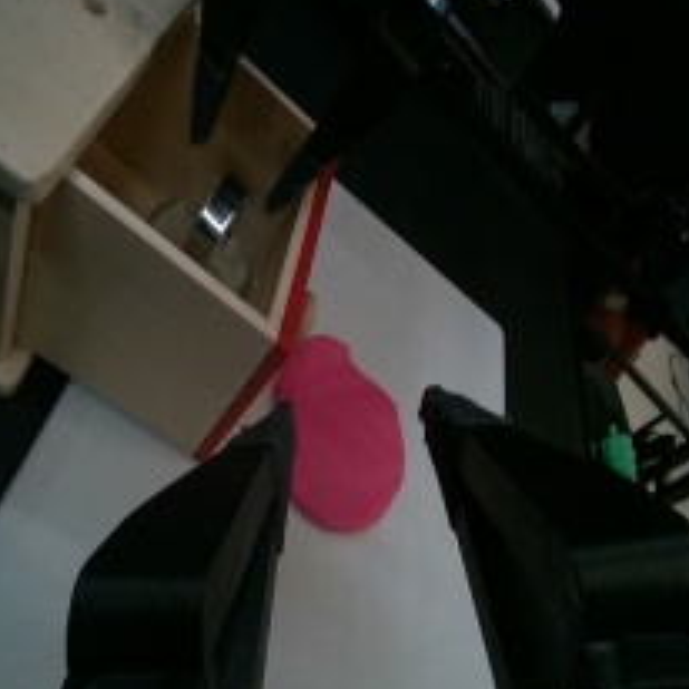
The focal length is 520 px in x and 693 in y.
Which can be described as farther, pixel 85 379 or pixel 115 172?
pixel 115 172

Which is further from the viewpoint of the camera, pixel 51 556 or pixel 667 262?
pixel 667 262

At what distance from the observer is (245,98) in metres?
0.258

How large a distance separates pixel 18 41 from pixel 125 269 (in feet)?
0.213

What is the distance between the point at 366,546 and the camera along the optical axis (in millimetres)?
309

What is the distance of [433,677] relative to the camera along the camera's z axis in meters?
0.299

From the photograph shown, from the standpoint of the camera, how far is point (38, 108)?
0.164m

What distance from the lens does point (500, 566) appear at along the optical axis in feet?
0.372

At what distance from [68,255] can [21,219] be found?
0.078ft

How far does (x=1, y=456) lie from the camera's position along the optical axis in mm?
220

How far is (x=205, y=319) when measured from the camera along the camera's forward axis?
206 millimetres

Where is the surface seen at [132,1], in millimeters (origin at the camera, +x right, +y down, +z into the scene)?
(-87, -105, 210)

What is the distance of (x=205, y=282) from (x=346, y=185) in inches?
10.41

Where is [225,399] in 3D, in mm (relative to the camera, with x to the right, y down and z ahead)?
(-53, 19, 234)

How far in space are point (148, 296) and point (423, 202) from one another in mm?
353

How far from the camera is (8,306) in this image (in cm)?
20.2

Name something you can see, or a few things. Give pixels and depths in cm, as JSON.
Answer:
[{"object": "drawer", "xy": [219, 212], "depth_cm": 23.0}, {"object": "pale wooden box", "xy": [45, 105], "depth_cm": 16.6}]

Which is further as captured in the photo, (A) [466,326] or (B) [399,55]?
(A) [466,326]
